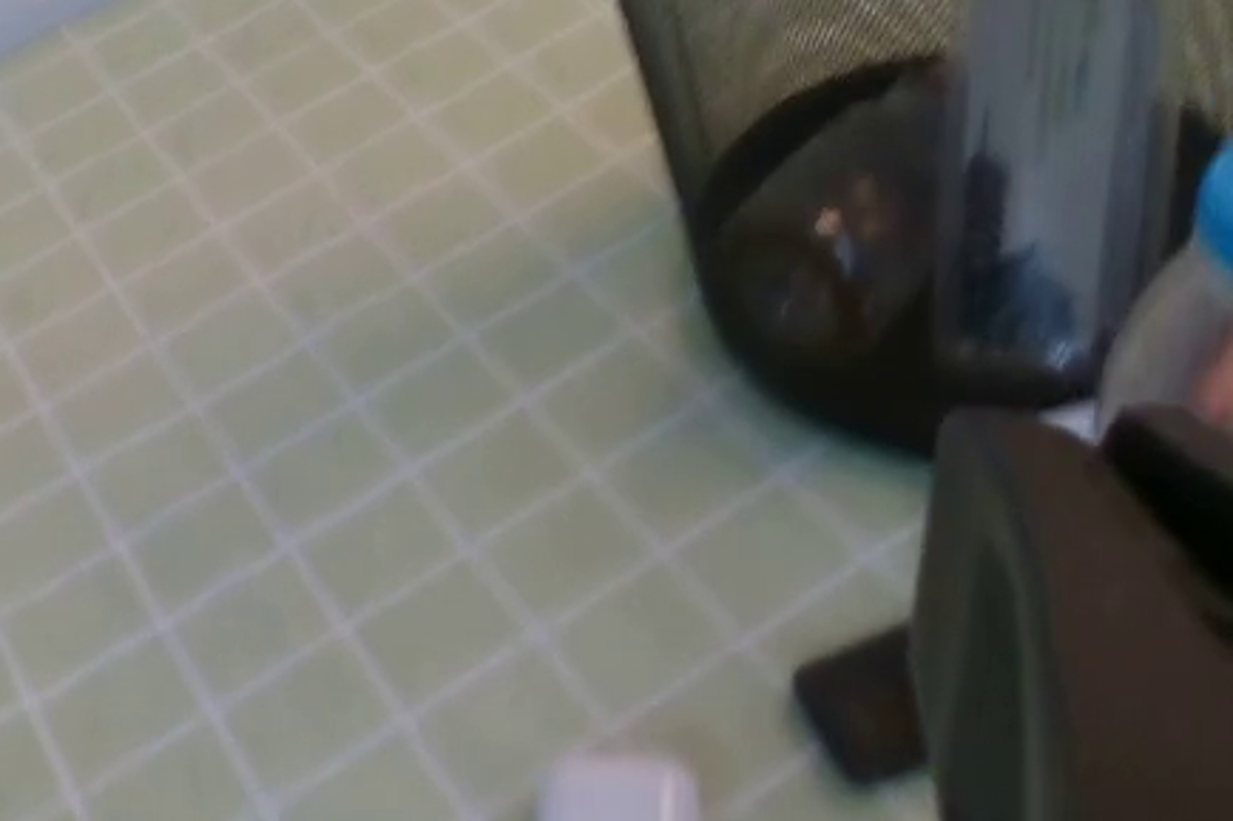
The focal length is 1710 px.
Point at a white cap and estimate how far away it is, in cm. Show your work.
Location: (637, 791)
Edges: (541, 792), (697, 792)
Size in pixels = 697 - 541 = 156 px
True size ~ 4.1 cm
Depth = focal length * true size / size in pixels = 1710 * 4.1 / 156 = 44.9 cm
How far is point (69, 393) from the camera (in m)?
0.635
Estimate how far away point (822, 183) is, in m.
0.487
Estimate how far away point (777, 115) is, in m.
0.466
